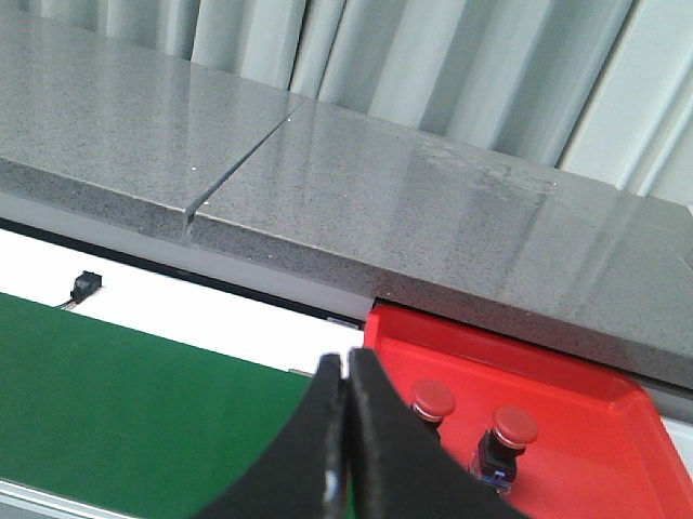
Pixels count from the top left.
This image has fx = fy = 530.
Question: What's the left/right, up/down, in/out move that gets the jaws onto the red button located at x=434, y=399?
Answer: 0.069 metres right, 0.198 metres down and 0.267 metres forward

